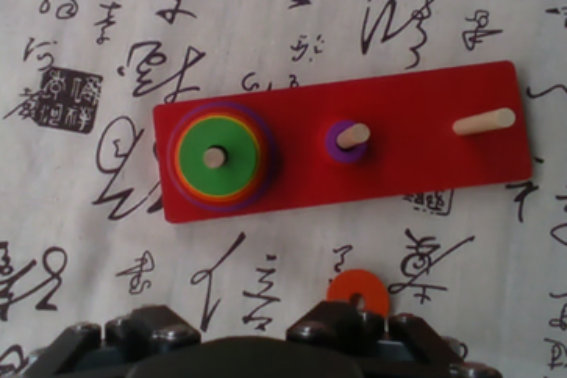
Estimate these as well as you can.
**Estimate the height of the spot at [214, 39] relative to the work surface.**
About 0.0 cm

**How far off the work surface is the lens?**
About 35.0 cm

